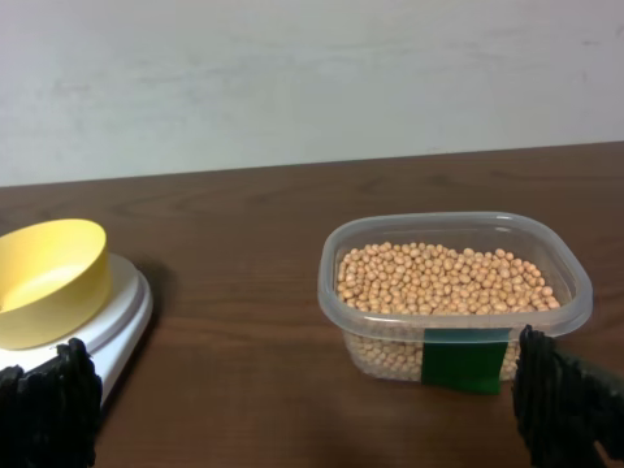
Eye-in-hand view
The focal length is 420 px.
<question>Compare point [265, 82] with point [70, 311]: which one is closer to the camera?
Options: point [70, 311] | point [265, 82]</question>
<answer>point [70, 311]</answer>
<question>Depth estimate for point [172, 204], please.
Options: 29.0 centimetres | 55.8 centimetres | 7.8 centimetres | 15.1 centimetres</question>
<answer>55.8 centimetres</answer>
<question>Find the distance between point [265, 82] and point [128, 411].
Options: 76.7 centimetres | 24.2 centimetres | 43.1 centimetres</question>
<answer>43.1 centimetres</answer>
